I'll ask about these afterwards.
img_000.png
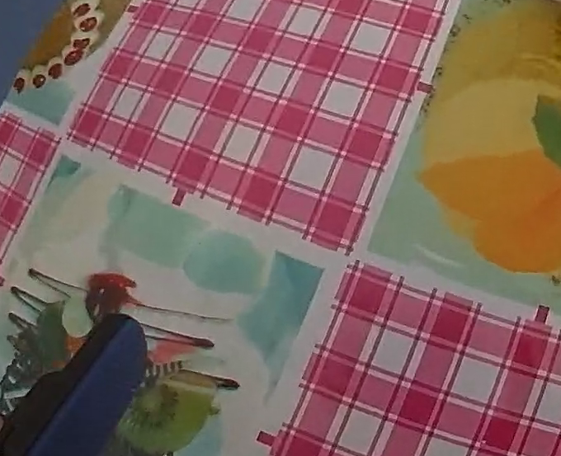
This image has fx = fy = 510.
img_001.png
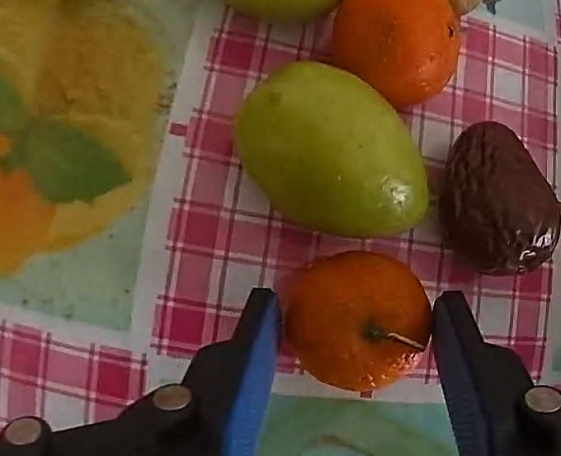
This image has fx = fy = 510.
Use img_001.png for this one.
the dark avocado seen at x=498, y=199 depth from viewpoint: 12.4 centimeters
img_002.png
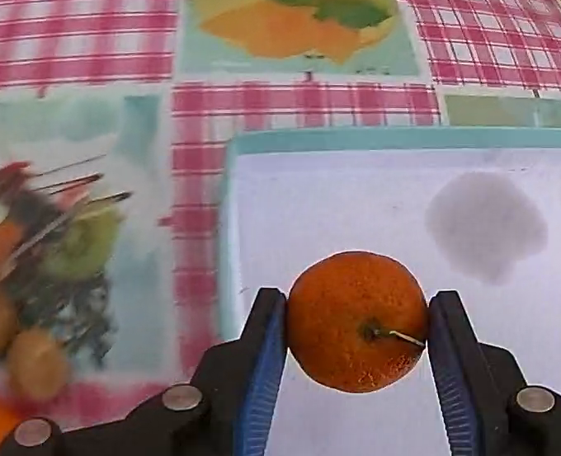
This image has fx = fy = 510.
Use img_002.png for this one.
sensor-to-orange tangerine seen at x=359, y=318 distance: 11.4 centimeters
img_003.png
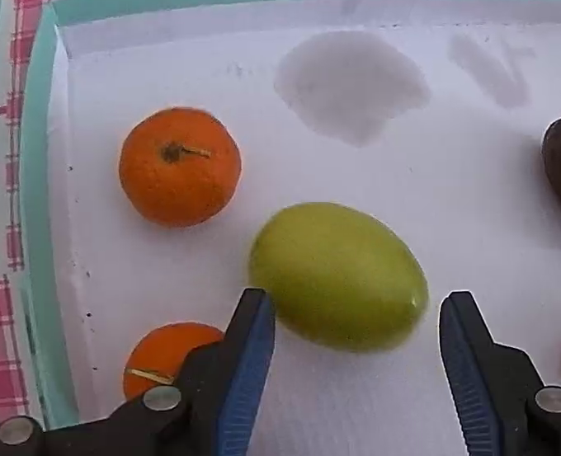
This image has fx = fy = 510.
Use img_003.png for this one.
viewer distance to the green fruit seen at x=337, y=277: 12.3 centimeters
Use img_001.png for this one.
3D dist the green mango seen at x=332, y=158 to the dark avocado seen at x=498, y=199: 4.8 centimeters
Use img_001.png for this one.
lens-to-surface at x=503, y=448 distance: 6.7 centimeters
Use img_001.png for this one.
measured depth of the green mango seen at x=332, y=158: 11.3 centimeters
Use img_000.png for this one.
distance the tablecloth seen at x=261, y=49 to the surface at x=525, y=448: 16.3 centimeters
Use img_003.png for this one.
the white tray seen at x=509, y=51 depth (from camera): 20.8 centimeters
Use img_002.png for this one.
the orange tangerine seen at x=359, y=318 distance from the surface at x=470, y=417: 4.2 centimeters
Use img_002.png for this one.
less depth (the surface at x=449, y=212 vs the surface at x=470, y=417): the surface at x=470, y=417
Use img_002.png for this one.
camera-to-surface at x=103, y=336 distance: 18.2 centimeters
